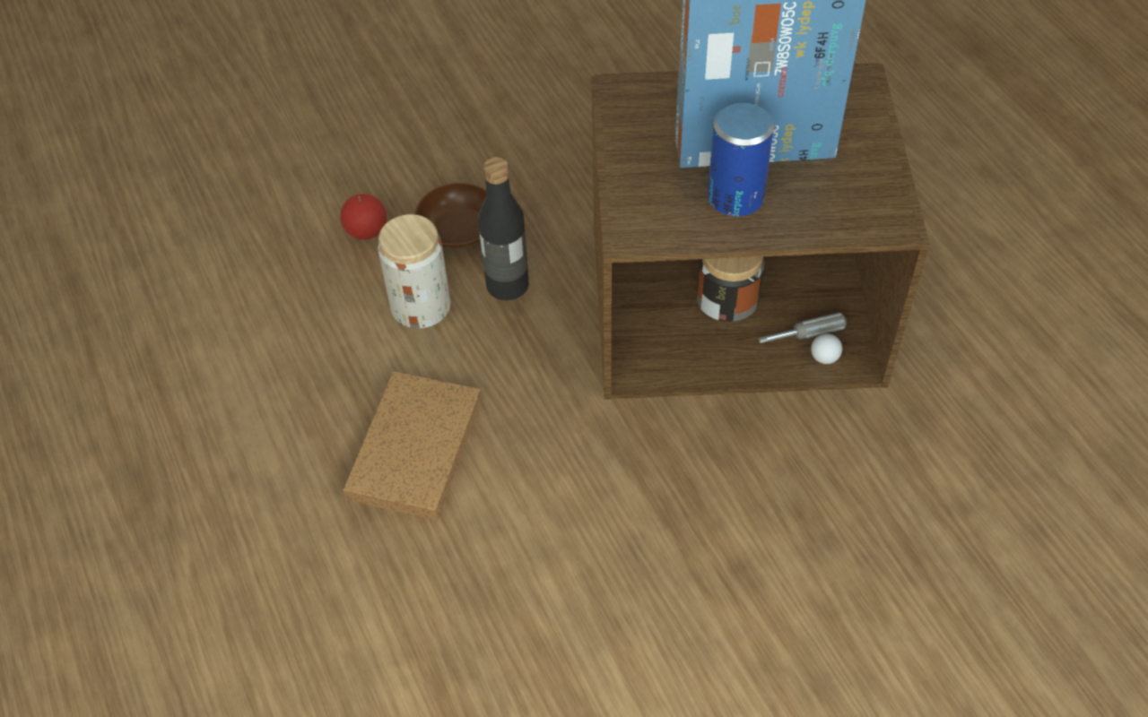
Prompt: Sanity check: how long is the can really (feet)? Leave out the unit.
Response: 0.4

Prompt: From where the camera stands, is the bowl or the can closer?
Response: can

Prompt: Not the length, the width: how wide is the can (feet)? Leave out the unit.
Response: 0.2

